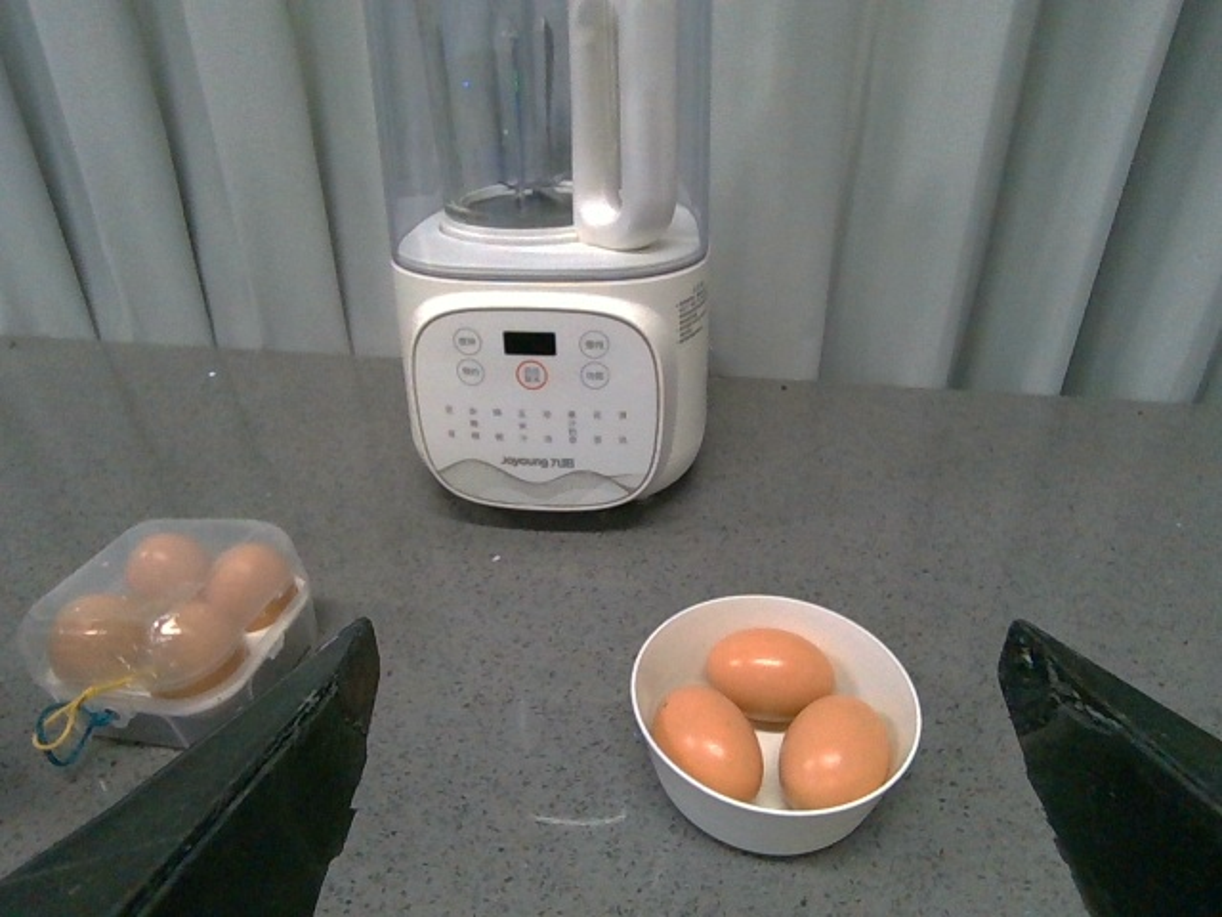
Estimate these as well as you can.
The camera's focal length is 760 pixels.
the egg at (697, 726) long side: 5 centimetres
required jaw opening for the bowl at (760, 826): 12 centimetres
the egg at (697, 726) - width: 3 centimetres
